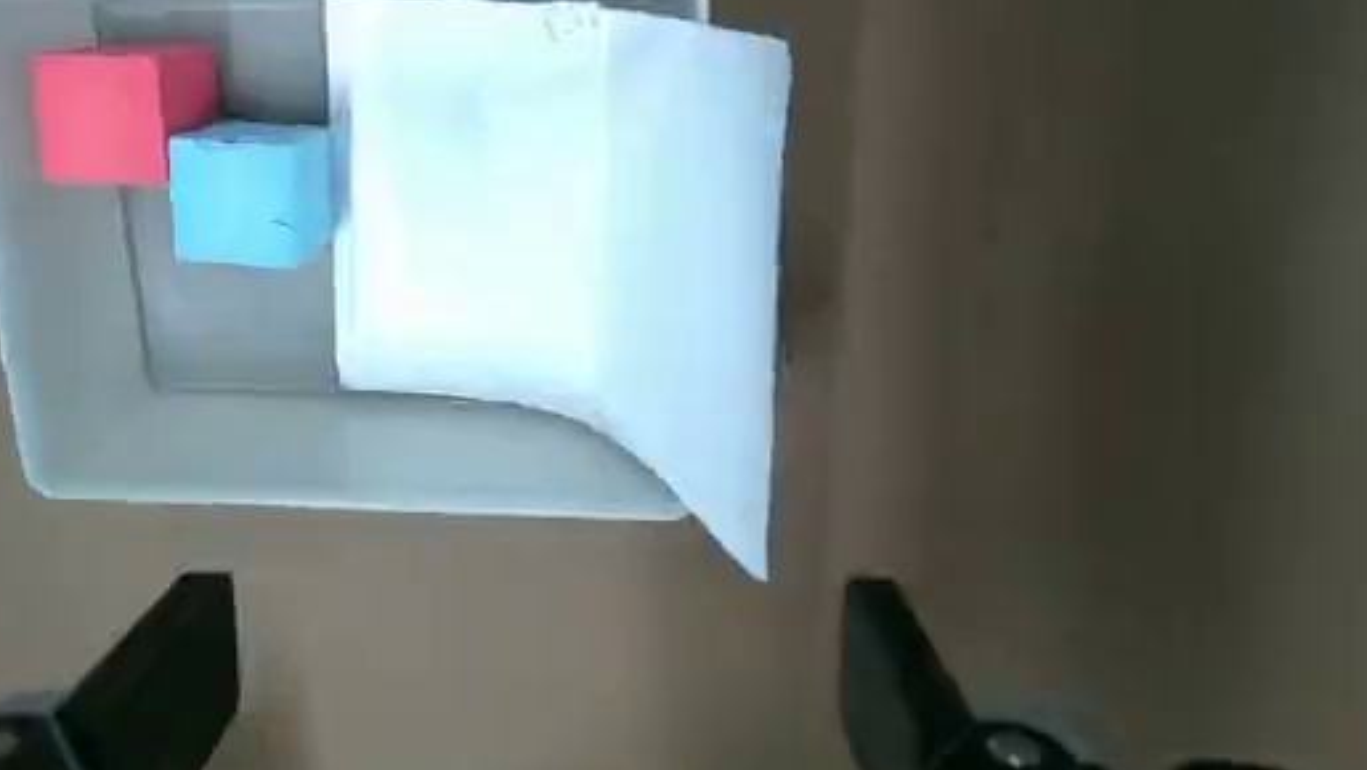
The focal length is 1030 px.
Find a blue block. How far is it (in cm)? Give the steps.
Location: (250, 184)
Opposite edges: (171, 193), (330, 193)
Apparent size = 330 - 171 = 159 px
Actual size ≈ 7.4 cm
Depth = focal length · actual size / apparent size = 1030 · 7.4 / 159 = 47.9 cm
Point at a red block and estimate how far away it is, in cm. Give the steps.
Location: (107, 104)
Opposite edges: (127, 46), (127, 184)
Apparent size = 184 - 46 = 138 px
Actual size ≈ 6.5 cm
Depth = focal length · actual size / apparent size = 1030 · 6.5 / 138 = 48.5 cm
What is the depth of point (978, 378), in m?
0.544
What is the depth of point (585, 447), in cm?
52.4
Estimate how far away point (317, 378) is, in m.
0.575
